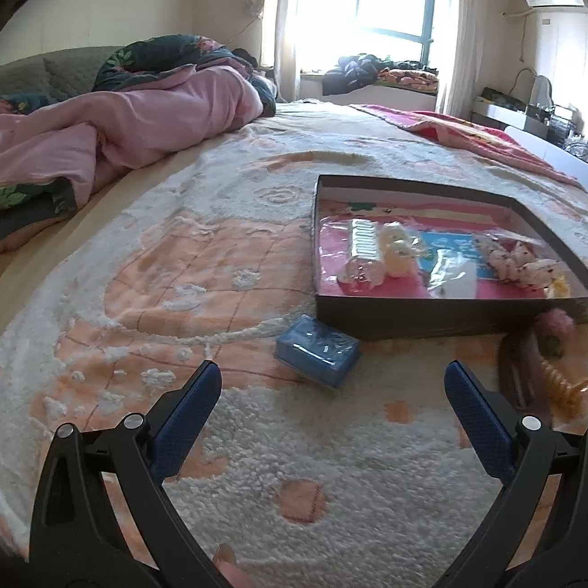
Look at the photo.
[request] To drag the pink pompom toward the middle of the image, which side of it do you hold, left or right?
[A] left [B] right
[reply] A
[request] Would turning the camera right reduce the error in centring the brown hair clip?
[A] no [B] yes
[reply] B
